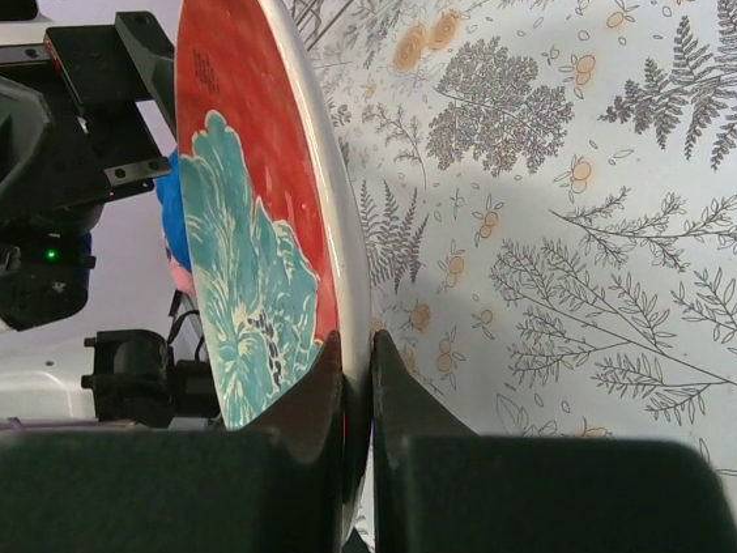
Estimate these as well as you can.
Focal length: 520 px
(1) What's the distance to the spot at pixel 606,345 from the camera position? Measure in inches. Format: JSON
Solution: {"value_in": 9.2}
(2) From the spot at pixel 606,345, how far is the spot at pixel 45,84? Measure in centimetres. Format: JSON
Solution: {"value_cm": 32.8}
